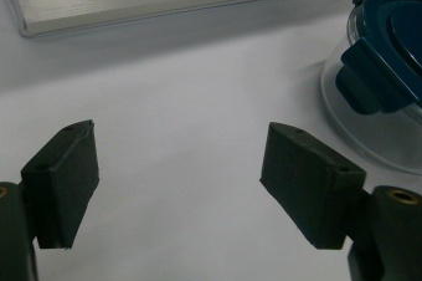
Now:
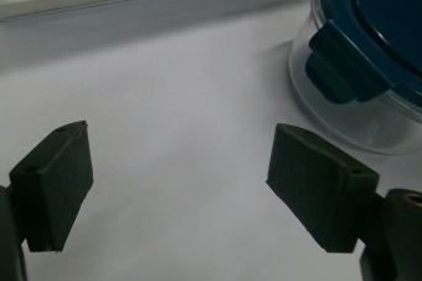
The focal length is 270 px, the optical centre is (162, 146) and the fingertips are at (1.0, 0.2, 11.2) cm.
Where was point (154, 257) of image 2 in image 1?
[159, 259]
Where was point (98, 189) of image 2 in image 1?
[107, 191]
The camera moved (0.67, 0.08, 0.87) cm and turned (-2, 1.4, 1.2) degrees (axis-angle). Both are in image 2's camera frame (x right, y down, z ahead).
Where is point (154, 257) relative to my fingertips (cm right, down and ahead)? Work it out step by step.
Same point in image 1: (159, 259)
Lens distortion: small
Without the rotation = (159, 259) rotated by (2, -1.4, -1.2) degrees = (155, 248)
Shift in y = 248 - 257 = -9 px, too small to triangulate
Depth ≈ 13.9 cm
Right of the camera = (x - centre x) × depth / focal length = (154 - 162) × 13.9 / 270 = -0.4 cm
Down from the camera = (y - centre y) × depth / focal length = (257 - 146) × 13.9 / 270 = 5.7 cm
From the fingertips = (right, down, depth) - fingertips = (-0.4, 5.7, 13.9) - (1.0, 0.2, 11.2) = (-1.4, 5.5, 2.7) cm
If I closed now, would that point be between the fingertips? no
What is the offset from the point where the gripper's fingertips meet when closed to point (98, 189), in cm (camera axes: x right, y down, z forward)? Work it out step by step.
Same point in image 1: (107, 191)
Lens distortion: small
Without the rotation = (107, 191) rotated by (2, -1.4, -1.2) degrees = (101, 183)
Shift in y = 183 - 189 = -6 px, too small to triangulate
Depth ≈ 14.9 cm
Right of the camera = (x - centre x) × depth / focal length = (98 - 162) × 14.9 / 270 = -3.5 cm
Down from the camera = (y - centre y) × depth / focal length = (189 - 146) × 14.9 / 270 = 2.4 cm
From the fingertips = (right, down, depth) - fingertips = (-3.5, 2.4, 14.9) - (1.0, 0.2, 11.2) = (-4.5, 2.2, 3.7) cm
If I closed now, would that point be between the fingertips? no
